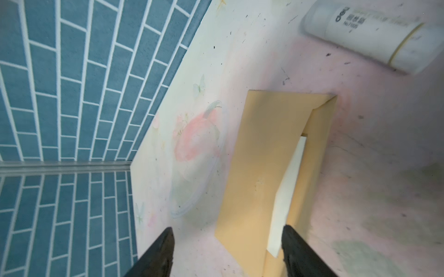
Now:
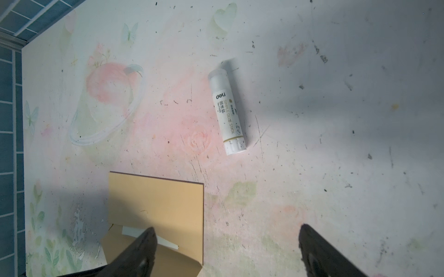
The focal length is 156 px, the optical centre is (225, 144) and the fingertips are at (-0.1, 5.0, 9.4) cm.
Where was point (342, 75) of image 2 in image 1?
out of view
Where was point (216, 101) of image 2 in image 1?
[340, 24]
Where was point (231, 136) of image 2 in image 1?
[409, 29]
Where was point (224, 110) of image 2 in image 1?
[364, 18]
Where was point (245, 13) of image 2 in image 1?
out of view
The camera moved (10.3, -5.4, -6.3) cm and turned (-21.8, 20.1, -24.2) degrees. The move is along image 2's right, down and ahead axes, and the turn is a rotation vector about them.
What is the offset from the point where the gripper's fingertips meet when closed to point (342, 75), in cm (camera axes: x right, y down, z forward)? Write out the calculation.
In image 1: out of view, so can't triangulate
Depth by eye ~ 15.7 cm
Right of the camera ~ 11.7 cm
Down from the camera ~ -6.6 cm
From the fingertips = (right, down, depth) - fingertips = (11.7, -6.6, 15.7) - (-0.1, 5.0, 9.4) = (11.8, -11.6, 6.3) cm
Between the fingers? no
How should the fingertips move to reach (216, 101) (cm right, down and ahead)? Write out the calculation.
In image 1: (340, 24)
Lens distortion: small
With the camera's turn undone = (340, 24) rotated by (21.8, -20.1, 24.2) degrees = (345, 8)
Disparity in x = 345 - 216 = 129 px
Pixels from centre = 345 - 225 = 120 px
Depth = (focal length * move right - pixels from centre * move ahead) / disparity = (156 * 10.3 - 120 * (-6.3)) / 129 = (1606.8 - (-756)) / 129 = 2362.8 / 129 = 18.3 cm
Right of the camera ~ -1.1 cm
Down from the camera ~ -4.8 cm
From the fingertips = (right, down, depth) - fingertips = (-1.1, -4.8, 18.3) - (-0.1, 5.0, 9.4) = (-1.0, -9.8, 8.9) cm
Between the fingers? no
